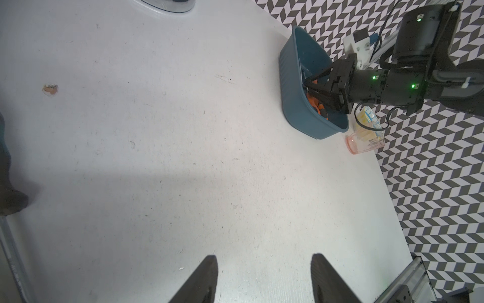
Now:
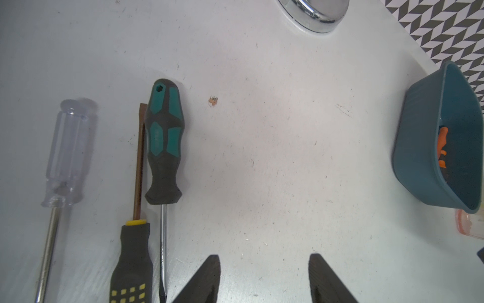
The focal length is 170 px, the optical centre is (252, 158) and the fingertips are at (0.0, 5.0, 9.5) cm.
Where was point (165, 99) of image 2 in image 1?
out of view
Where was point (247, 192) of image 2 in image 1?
[136, 174]
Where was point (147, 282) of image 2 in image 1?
out of view
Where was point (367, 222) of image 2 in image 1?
[277, 167]
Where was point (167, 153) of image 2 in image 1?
out of view
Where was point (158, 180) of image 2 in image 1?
out of view
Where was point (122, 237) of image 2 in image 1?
out of view
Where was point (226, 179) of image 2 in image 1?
[101, 168]
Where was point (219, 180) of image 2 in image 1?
[90, 172]
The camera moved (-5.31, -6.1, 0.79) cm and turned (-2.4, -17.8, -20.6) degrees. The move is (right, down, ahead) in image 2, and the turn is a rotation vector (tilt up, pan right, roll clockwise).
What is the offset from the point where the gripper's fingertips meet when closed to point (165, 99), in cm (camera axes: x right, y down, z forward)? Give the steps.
Same point in image 1: out of view, so can't triangulate
Depth by eye ~ 14.8 cm
Right of the camera ~ -7.6 cm
Down from the camera ~ -4.8 cm
Offset = (right, down, depth) - fingertips = (-7.6, -4.8, 14.8) - (0.0, 5.0, 9.5) = (-7.6, -9.8, 5.3) cm
Is that point where the fingertips would close? no
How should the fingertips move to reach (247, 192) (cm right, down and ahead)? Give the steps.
Same point in image 1: (136, 174)
Lens distortion: small
Without the rotation = (136, 174) rotated by (2.4, 17.8, 20.6) degrees = (203, 138)
Shift in y = 138 - 192 = -54 px
Pixels from centre = 138 - 158 = -20 px
Depth = (focal length * move down - pixels from centre * move ahead) / shift = (170 * (-6.1) - (-20) * 0.79) / (-54) = (-1037 - (-15.8)) / (-54) = -1021.2 / (-54) = 18.9 cm
Right of the camera ~ -0.6 cm
Down from the camera ~ 3.6 cm
Offset = (right, down, depth) - fingertips = (-0.6, 3.6, 18.9) - (0.0, 5.0, 9.5) = (-0.6, -1.4, 9.4) cm
Is that point where the fingertips would close? no
